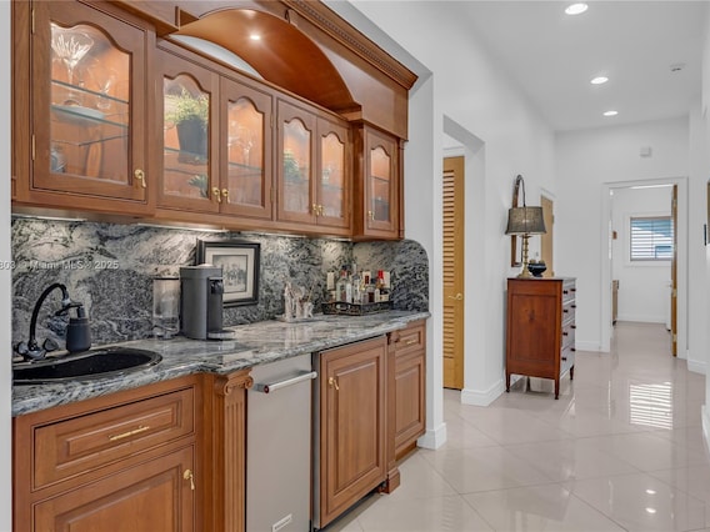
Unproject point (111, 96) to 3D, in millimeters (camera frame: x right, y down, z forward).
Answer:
(-825, -575, 1691)

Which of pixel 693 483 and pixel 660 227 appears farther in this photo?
pixel 660 227

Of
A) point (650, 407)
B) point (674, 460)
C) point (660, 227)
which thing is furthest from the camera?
point (660, 227)

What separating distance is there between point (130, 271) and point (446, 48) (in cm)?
273

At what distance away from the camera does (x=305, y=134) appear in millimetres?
2723

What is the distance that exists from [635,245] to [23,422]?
1125 centimetres

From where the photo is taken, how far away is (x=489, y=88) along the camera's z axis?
14.9ft

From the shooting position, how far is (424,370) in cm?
333

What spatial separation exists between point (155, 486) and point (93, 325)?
731 millimetres

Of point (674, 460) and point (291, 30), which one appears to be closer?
point (291, 30)

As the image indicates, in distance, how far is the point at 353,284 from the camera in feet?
10.9

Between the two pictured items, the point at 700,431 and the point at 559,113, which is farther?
the point at 559,113

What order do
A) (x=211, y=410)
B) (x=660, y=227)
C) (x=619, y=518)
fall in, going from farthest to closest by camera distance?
(x=660, y=227), (x=619, y=518), (x=211, y=410)

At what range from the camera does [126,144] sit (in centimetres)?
173

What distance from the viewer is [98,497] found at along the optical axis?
140 centimetres

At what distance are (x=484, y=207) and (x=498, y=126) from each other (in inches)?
36.3

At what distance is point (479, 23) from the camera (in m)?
3.97

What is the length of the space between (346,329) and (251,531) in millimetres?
1024

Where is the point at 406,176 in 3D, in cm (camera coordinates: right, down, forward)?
(37, -63, 350)

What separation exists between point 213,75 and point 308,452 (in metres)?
1.67

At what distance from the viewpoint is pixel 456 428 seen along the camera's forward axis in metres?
3.78

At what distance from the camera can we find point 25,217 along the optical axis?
176cm

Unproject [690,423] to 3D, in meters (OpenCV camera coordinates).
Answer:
(2.63, 1.24, 3.87)
